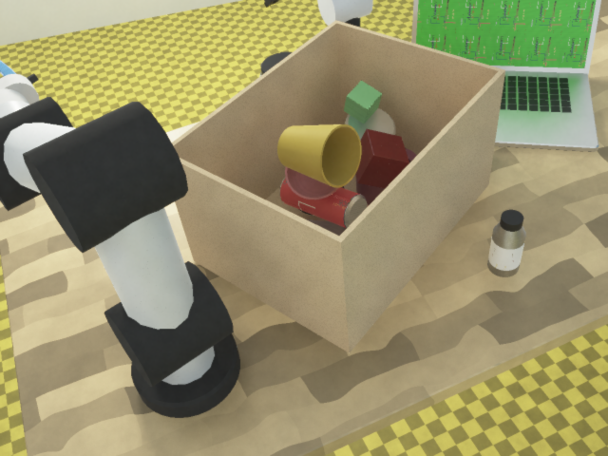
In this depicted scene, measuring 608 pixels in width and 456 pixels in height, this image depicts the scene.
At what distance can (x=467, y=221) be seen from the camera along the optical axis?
1033 mm

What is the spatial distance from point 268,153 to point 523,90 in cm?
52.6

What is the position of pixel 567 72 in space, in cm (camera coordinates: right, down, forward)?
(51.1, -30.1, 126.7)

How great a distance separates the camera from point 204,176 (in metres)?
0.832

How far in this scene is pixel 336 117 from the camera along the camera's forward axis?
46.70 inches

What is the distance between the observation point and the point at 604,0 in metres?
1.468

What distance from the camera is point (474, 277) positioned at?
953 mm

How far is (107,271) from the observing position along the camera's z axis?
69.8 centimetres

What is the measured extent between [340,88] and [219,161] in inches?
12.00

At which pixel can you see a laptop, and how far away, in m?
(530, 60), 1.273 m

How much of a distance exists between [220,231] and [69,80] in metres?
2.437

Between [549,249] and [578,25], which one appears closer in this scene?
[549,249]

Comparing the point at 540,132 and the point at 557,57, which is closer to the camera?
the point at 540,132

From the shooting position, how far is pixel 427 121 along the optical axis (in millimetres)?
1075

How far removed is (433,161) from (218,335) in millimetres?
354

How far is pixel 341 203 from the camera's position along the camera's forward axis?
3.057 feet

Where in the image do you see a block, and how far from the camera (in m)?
(362,102), 1.038 m

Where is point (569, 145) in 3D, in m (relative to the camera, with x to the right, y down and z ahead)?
(0.455, -0.141, 1.120)

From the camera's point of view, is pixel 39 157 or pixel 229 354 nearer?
pixel 39 157
